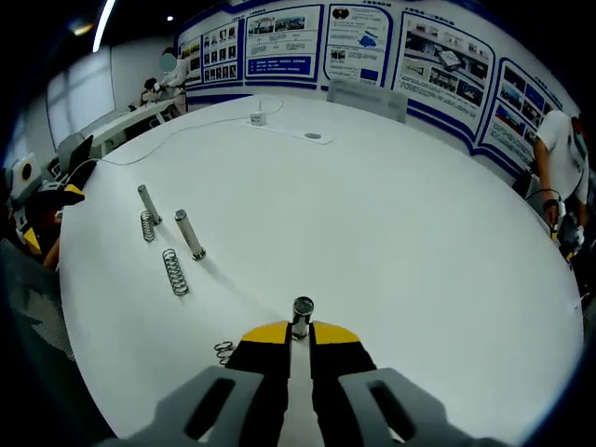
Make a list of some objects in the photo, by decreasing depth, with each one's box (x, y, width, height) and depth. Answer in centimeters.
- grey chair: [149, 104, 31, 25], 169.2 cm
- grey chair: [327, 79, 81, 45], 79.1 cm
- white power adapter: [250, 101, 16, 26], 45.0 cm
- metal coil spring: [141, 210, 14, 32], 20.4 cm
- metal coil spring: [162, 249, 27, 47], 15.6 cm
- metal coil spring: [214, 341, 21, 25], 12.4 cm

